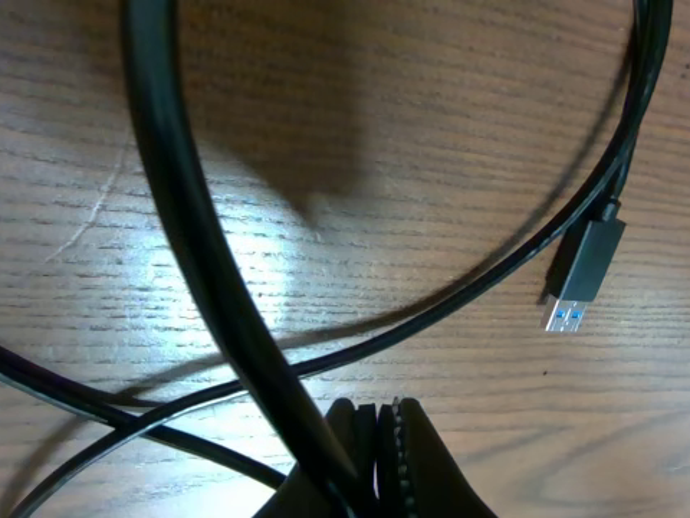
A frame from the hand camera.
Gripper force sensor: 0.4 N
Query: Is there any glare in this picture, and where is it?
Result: Yes, on the left side of the tabletop
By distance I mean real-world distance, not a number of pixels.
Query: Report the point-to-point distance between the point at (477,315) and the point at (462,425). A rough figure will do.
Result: 54 millimetres
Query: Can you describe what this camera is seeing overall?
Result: Black cables loop and cross over a brown wooden surface, and one ends in a USB connector on the right. The dark tips of a gripper show at the bottom edge, and a bright reflection shines on the left side of the surface.
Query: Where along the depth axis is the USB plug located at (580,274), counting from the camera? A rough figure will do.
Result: 141 millimetres
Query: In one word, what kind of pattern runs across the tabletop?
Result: Woodgrain
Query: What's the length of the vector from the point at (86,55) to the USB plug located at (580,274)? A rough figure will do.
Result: 138 millimetres
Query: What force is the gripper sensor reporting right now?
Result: 0.4 N
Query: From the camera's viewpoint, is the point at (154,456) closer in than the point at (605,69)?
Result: no
